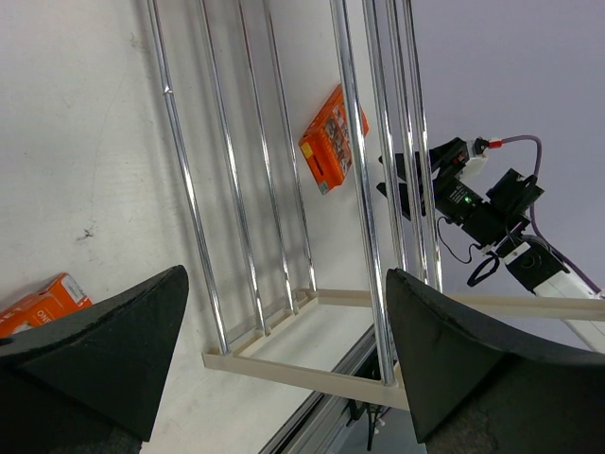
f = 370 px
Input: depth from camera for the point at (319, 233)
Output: 22.2 inches
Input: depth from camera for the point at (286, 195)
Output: 19.6 inches
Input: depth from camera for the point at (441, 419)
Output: 3.6 inches
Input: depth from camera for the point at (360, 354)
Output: 26.0 inches
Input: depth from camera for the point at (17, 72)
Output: 9.6 inches
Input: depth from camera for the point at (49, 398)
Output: 2.7 inches
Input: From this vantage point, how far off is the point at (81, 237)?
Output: 10.7 inches
